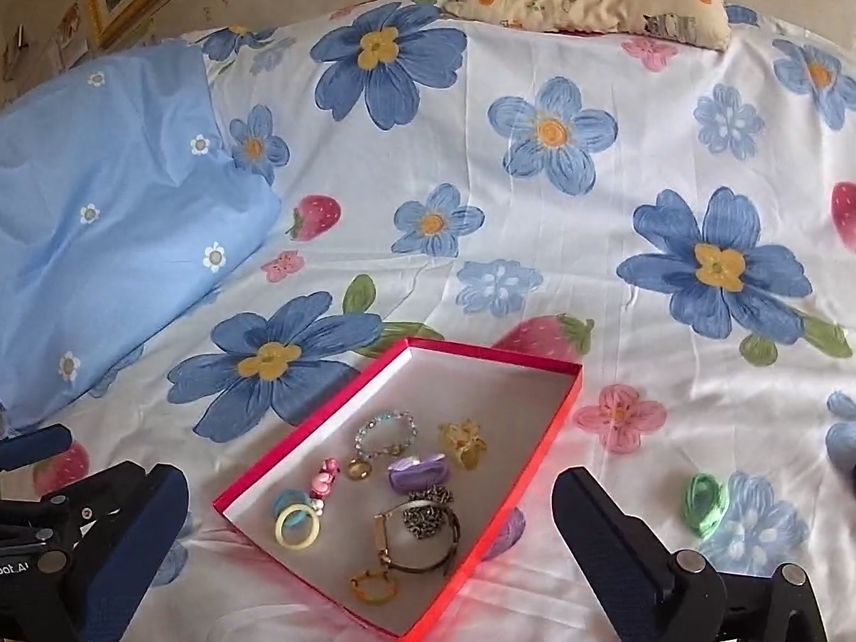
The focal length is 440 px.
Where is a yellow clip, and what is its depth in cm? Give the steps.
Location: (463, 442)
Edges: (456, 422), (472, 470)
Apparent span = sqrt((472 - 456)^2 + (470 - 422)^2) = 51 px
Physical span: about 4.2 cm
Distance from the camera = focal length * physical span / apparent span = 440 * 4.2 / 51 = 36.2 cm
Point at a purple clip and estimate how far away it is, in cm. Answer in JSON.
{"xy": [419, 471], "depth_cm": 34.3}
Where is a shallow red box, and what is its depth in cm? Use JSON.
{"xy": [464, 387], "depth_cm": 43.0}
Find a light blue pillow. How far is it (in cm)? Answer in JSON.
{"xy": [88, 238], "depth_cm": 69.0}
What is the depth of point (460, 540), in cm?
28.2
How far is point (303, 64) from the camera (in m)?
0.659
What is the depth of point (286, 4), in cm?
81.4
